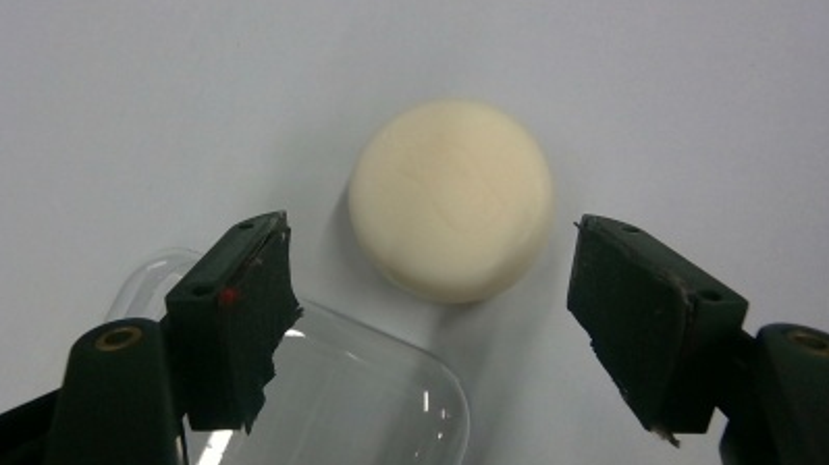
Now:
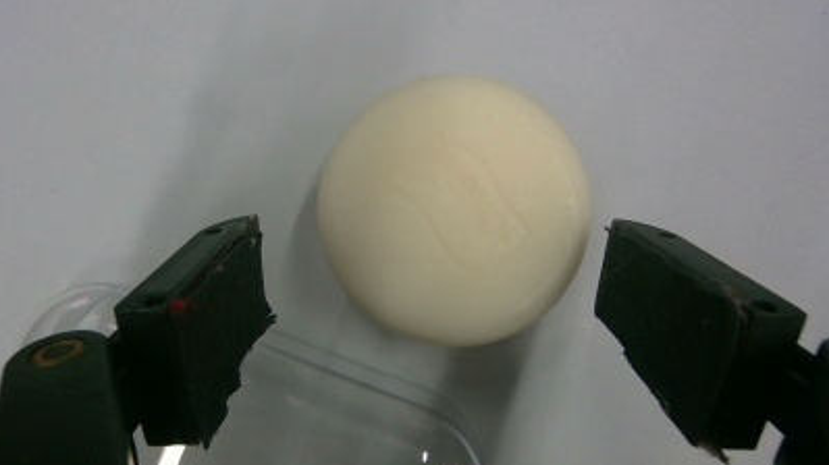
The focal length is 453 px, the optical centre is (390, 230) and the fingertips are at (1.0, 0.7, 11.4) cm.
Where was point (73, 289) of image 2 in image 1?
[157, 253]
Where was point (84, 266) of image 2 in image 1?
[166, 237]
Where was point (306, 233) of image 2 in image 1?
[343, 212]
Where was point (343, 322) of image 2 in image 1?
[368, 286]
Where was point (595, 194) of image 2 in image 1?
[562, 194]
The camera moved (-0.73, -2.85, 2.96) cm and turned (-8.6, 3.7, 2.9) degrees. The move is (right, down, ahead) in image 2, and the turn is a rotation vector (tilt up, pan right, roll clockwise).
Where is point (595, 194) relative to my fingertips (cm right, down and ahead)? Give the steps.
Same point in image 1: (562, 194)
Lens distortion: small
Corrected for the turn = (562, 194) rotated by (8.6, -3.7, -2.9) degrees = (529, 118)
Disparity in y = 118 - 194 = -76 px
Pixels from centre = 118 - 230 = -112 px
Depth = (focal length * move down - pixels from centre * move ahead) / disparity = (453 * (-2.85) - (-112) * 2.96) / (-76) = (-1291.05 - (-331.52)) / (-76) = -959.53 / (-76) = 12.6 cm
Right of the camera = (x - centre x) * depth / focal length = (595 - 390) * 12.6 / 453 = 5.7 cm
Down from the camera = (y - centre y) * depth / focal length = (194 - 230) * 12.6 / 453 = -1.0 cm
Offset = (right, down, depth) - fingertips = (5.7, -1.0, 12.6) - (1.0, 0.7, 11.4) = (4.7, -1.7, 1.2) cm
If I closed now, would that point be between the fingertips? no
